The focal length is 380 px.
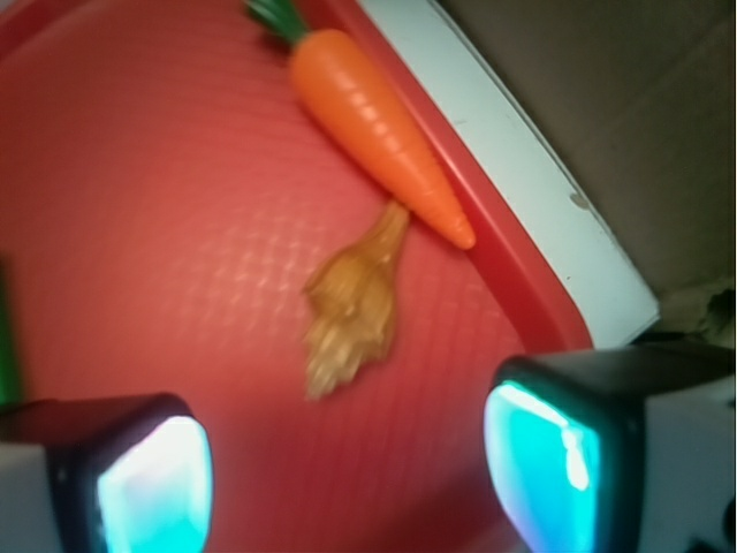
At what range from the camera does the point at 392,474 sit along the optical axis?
13.3cm

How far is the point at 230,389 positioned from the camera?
0.134 meters

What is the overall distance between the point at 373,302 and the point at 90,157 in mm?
128

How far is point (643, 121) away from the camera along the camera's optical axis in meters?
0.118

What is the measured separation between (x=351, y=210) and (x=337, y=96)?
40 mm

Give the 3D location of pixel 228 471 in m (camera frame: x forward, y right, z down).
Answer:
(0.130, -0.043, 0.067)

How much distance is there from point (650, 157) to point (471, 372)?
0.098 metres

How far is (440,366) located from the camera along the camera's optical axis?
0.138 meters

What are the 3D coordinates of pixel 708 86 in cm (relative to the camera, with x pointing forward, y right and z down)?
(9.3, 10.2, -5.5)

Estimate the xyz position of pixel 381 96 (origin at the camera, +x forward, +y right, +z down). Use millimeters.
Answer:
(129, 11, -64)

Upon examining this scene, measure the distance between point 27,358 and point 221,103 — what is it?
4.88 inches

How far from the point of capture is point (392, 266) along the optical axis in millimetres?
130

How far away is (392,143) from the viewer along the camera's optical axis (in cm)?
12.8

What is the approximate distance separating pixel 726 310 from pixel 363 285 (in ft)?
0.447

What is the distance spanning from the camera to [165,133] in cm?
14.8

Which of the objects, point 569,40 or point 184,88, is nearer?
point 569,40

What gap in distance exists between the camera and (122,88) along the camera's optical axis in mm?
151

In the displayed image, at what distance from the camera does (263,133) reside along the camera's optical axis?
0.150m
